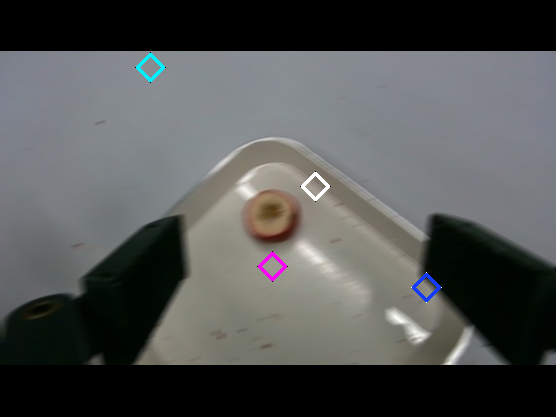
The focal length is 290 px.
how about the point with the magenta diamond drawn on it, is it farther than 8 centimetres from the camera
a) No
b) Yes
b) Yes
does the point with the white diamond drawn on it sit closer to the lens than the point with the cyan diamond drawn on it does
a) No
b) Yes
b) Yes
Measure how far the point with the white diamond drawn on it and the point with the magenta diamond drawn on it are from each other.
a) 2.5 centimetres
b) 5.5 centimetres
b) 5.5 centimetres
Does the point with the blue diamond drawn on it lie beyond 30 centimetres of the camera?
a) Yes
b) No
b) No
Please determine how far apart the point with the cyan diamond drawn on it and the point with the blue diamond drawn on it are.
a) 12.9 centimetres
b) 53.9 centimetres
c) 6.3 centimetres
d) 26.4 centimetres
d) 26.4 centimetres
